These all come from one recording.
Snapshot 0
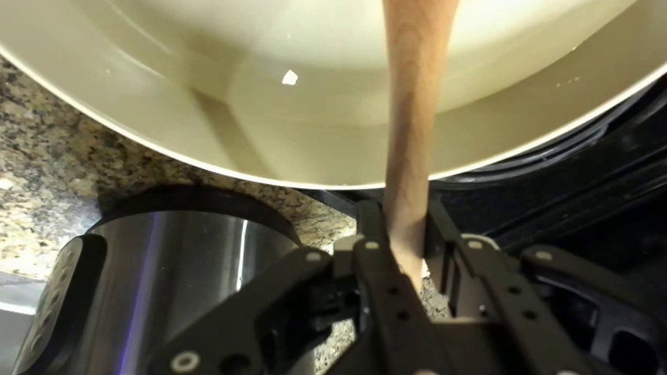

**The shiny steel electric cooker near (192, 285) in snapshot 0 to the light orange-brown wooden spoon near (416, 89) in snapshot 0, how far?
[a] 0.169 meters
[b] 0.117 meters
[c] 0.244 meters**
c

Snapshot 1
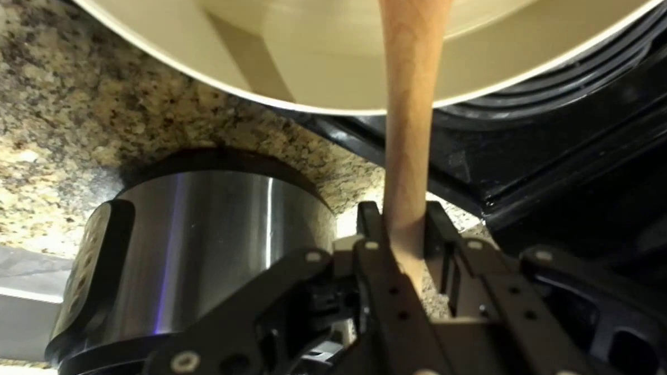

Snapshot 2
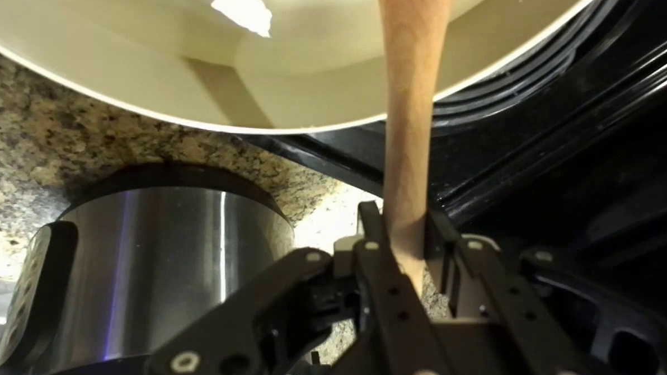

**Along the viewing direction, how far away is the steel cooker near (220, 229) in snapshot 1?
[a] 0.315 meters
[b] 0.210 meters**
a

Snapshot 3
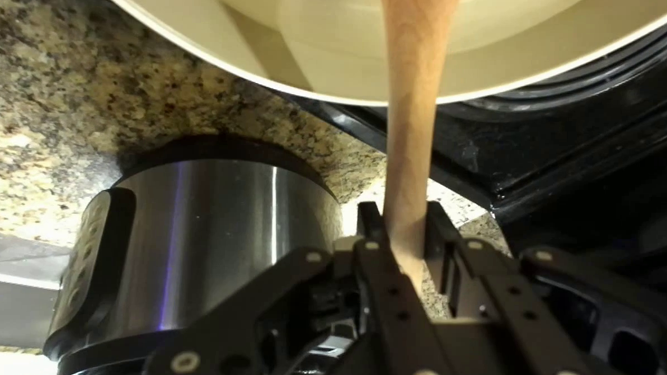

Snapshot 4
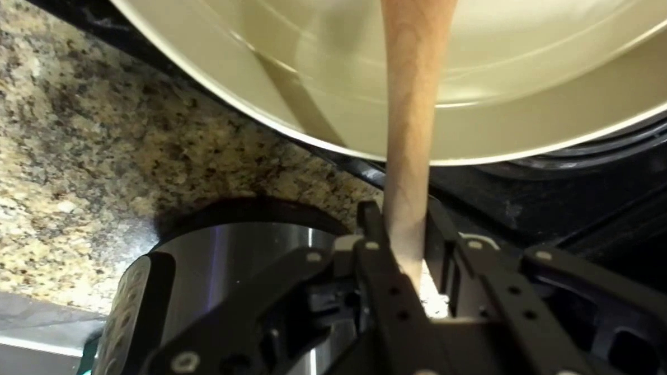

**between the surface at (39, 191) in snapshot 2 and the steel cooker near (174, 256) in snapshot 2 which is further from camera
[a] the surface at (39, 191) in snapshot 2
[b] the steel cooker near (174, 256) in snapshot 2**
a

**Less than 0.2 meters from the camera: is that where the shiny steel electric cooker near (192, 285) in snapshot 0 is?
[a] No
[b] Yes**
a

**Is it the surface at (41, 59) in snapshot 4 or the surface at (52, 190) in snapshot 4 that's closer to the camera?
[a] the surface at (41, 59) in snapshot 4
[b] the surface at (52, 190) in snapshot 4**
a

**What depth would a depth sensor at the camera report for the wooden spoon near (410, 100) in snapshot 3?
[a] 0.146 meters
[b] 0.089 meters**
a

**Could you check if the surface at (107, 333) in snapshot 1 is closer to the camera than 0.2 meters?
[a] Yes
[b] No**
b

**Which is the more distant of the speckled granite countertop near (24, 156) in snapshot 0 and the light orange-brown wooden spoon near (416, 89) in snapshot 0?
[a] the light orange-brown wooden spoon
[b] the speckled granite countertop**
b

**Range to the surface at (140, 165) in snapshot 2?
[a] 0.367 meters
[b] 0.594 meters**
a

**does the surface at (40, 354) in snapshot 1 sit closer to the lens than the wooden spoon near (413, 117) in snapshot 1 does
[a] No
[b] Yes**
a

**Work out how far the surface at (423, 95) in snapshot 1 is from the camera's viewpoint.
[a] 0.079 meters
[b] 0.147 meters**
b

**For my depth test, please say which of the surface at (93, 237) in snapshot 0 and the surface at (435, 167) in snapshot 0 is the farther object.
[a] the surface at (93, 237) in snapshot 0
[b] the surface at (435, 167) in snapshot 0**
a

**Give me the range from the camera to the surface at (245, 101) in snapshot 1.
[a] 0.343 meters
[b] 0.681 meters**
a

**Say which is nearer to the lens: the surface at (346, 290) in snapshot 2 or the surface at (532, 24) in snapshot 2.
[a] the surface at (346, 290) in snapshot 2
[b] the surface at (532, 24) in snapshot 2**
a

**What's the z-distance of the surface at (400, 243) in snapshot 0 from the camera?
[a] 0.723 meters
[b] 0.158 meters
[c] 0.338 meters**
b

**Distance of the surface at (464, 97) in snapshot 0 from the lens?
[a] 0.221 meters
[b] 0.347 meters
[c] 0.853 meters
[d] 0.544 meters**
a

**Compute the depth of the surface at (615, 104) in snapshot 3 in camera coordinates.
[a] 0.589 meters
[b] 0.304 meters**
b

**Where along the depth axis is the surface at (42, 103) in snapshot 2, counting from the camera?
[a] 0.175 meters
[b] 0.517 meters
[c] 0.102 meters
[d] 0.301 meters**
d

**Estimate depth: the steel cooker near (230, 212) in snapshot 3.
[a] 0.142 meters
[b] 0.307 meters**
b

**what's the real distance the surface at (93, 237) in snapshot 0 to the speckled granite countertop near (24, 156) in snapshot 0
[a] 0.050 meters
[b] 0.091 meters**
b

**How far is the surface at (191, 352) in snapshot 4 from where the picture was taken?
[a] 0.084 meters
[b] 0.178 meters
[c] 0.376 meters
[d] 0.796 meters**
a

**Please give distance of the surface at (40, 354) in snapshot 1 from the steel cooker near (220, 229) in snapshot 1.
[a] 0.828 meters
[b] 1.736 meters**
a

